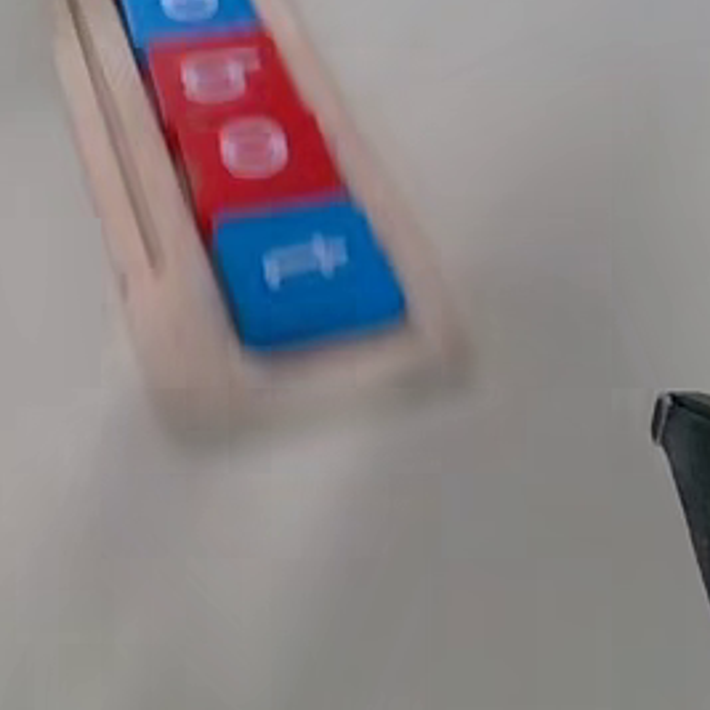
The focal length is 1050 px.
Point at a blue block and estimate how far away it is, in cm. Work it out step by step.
Position in the image: (304, 272)
Opposite edges: (225, 288), (384, 255)
Apparent span = sqrt((384 - 225)**2 + (288 - 255)**2) = 162 px
Actual span ~ 3.4 cm
Distance = focal length * actual span / apparent span = 1050 * 3.4 / 162 = 22.0 cm
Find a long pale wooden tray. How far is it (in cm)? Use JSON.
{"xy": [214, 386], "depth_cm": 20.2}
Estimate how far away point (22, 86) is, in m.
0.268
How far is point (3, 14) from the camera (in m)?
0.290
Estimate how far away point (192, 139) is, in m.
0.246
